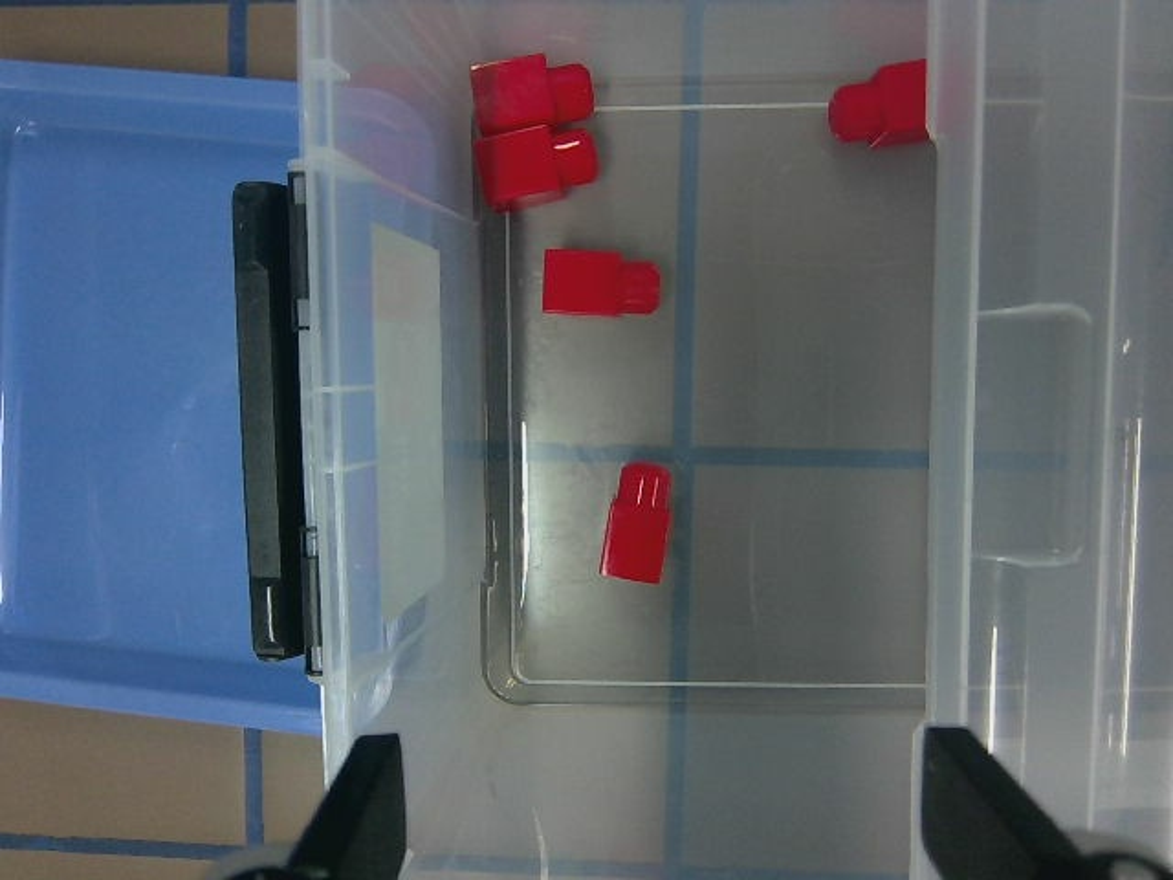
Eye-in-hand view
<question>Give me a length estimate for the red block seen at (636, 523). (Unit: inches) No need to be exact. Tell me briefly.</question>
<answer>close to 2in</answer>
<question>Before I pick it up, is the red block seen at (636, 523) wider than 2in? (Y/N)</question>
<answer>N</answer>
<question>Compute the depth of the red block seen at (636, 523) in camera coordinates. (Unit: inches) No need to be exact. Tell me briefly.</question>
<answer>Maybe 16in.</answer>
